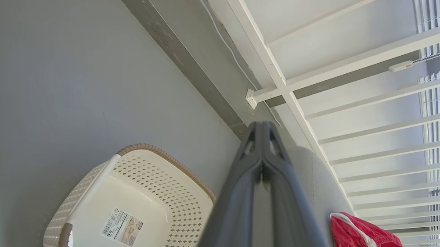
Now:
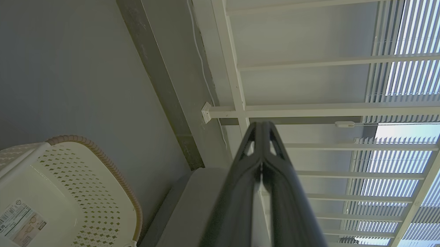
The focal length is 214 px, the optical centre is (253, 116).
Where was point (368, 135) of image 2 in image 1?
[433, 70]
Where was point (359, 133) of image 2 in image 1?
[423, 70]
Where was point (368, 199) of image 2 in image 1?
out of view
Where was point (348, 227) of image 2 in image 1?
[437, 178]
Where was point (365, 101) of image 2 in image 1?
[418, 31]
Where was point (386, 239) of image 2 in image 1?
out of view
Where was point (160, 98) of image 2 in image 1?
[204, 96]
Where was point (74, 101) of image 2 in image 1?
[134, 118]
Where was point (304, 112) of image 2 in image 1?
[349, 67]
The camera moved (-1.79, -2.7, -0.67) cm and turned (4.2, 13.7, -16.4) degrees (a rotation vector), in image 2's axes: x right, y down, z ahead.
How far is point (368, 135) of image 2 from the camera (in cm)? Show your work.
Match in image 1: (433, 70)
Lens distortion: too large to triangulate
Depth ≈ 108.3 cm
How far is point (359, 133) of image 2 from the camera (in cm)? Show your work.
Match in image 1: (423, 70)
Lens distortion: small
Corrected for the turn = (423, 70) rotated by (-4.2, -13.7, 16.4) degrees = (354, 127)
Shift in y = 127 − 133 = -6 px, too small to triangulate
Depth ≈ 109.5 cm
